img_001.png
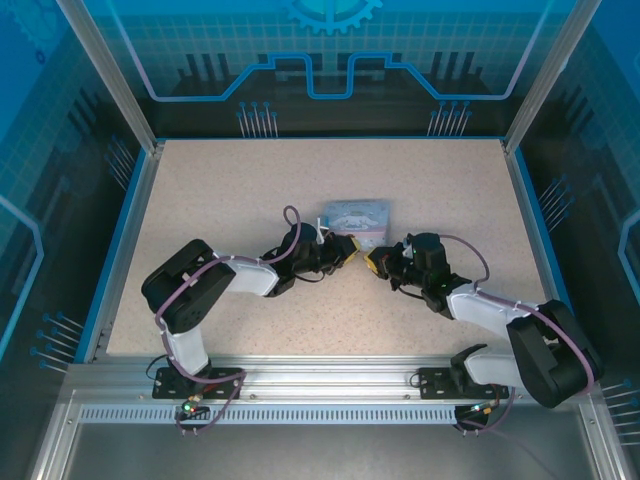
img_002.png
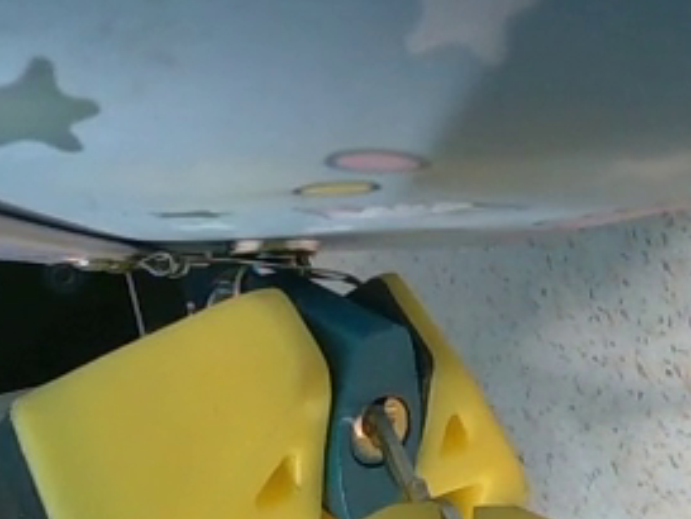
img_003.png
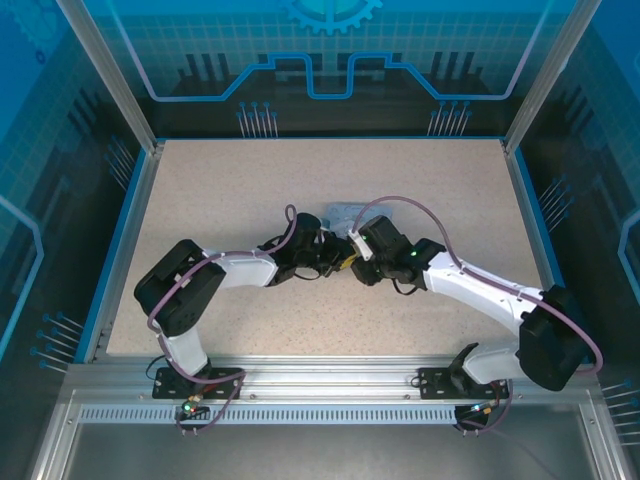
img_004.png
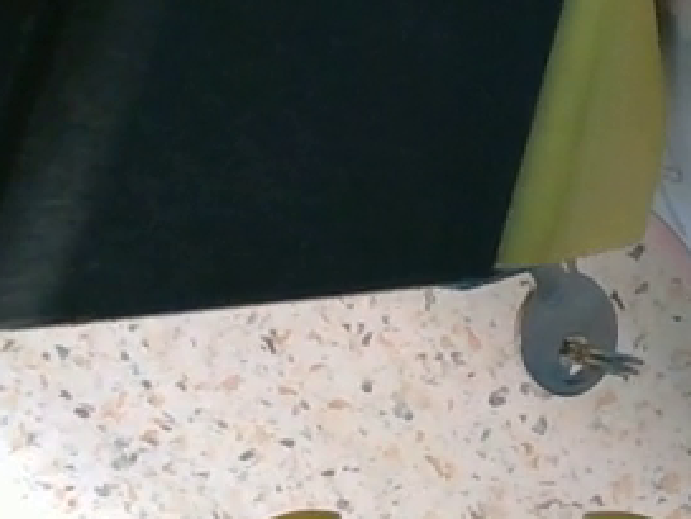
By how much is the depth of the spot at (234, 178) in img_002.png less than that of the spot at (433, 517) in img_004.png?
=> 137 mm.
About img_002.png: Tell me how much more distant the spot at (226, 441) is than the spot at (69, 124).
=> Approx. 55 mm.
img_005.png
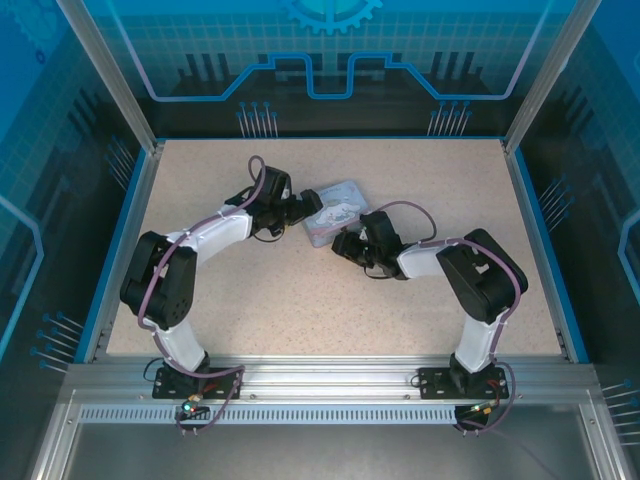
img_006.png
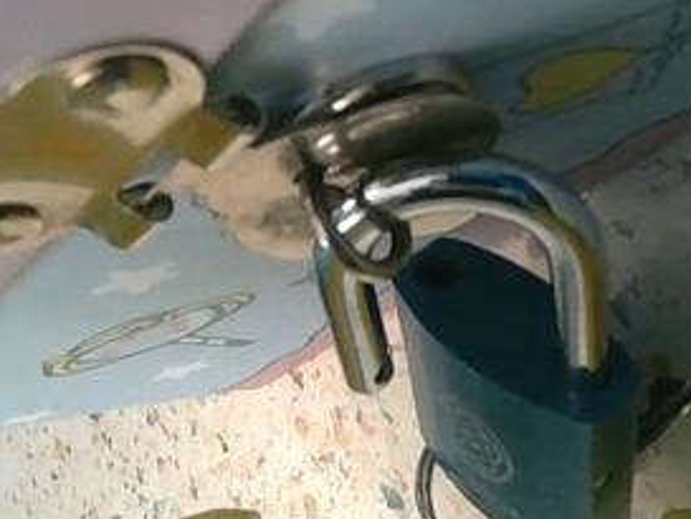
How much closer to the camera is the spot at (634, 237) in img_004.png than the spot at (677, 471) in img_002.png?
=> 148 mm.
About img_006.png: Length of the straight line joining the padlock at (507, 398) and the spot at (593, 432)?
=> Approx. 7 mm.
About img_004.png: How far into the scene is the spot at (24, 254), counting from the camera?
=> Approx. 63 mm.
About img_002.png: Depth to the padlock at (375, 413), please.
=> Approx. 112 mm.
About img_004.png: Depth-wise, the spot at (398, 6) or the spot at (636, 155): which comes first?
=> The spot at (398, 6).
